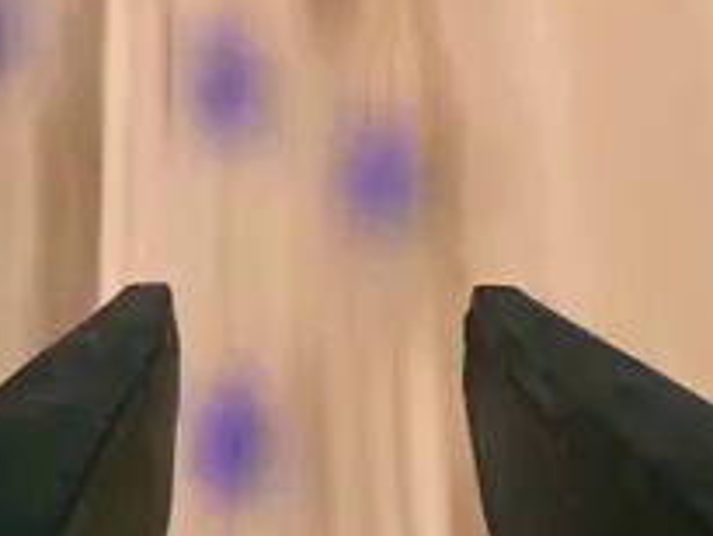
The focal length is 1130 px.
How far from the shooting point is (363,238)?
30.6 cm

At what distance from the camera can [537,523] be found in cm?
9.1

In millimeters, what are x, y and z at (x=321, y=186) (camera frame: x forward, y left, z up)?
(306, 10, 23)

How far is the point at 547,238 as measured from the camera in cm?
32.3

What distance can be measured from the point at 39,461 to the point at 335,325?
0.229 meters

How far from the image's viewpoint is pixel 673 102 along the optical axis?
34.8 centimetres

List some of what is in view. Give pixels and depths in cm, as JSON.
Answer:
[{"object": "loose purple trinkets", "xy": [231, 436], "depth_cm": 28.2}]

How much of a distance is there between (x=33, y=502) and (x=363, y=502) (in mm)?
229

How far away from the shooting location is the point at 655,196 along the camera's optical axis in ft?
1.108

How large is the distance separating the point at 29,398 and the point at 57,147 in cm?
21.9

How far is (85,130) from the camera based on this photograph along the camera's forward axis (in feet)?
0.950

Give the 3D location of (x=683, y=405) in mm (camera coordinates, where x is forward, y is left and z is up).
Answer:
(83, -23, -9)

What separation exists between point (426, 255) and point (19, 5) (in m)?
0.130

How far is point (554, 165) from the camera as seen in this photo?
330 mm

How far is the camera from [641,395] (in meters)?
0.084
